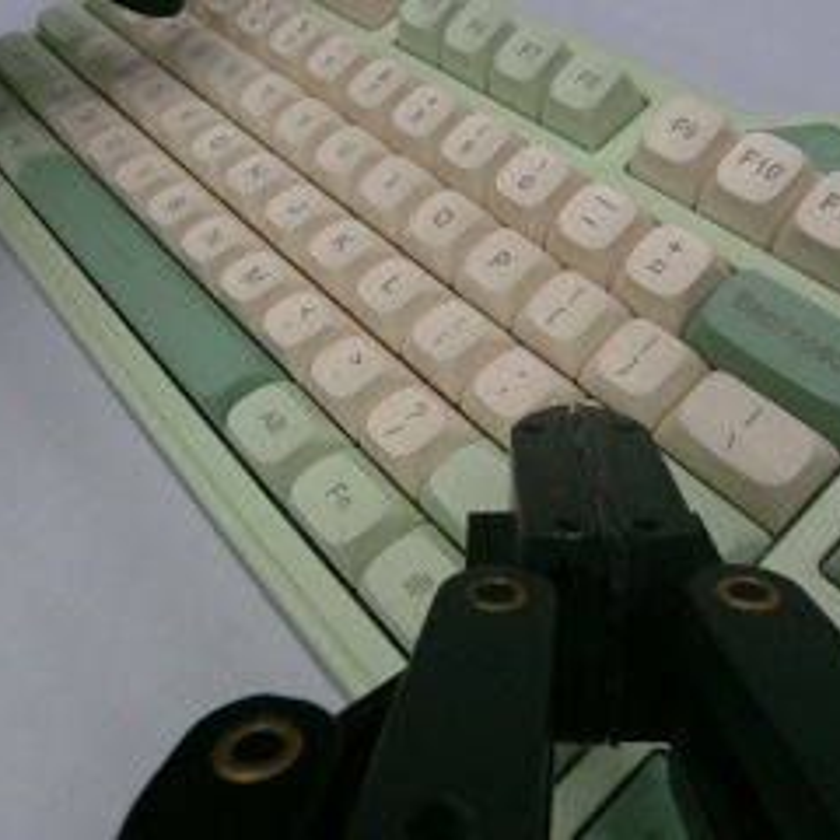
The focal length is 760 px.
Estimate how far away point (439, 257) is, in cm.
16.5
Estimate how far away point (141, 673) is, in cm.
15.7
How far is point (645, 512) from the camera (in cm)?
7.9
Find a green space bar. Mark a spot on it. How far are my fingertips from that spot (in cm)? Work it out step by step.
Where the fingertips would meet: pixel (565, 478), depth ≈ 11.2 cm
Green space bar: pixel (201, 344), depth ≈ 16.5 cm
Forward = object depth - fingertip depth = 16.5 - 11.2 = 5.3 cm
Right of the fingertips ≈ -7.5 cm
Down from the fingertips ≈ -2.5 cm
Total distance = √(forward² + right² + down²) = √(5.3² + (-7.5)² + (-2.5)²) = 9.5 cm
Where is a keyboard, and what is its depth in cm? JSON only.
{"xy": [379, 222], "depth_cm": 17.6}
